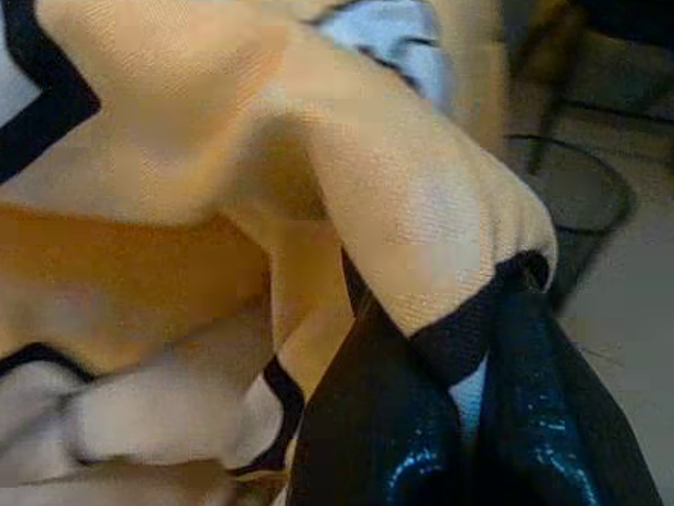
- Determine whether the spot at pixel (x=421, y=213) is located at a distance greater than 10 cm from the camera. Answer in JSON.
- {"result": false}
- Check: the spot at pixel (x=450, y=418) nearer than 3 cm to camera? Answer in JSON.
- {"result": false}
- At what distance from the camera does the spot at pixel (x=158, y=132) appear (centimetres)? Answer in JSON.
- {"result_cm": 9.4}
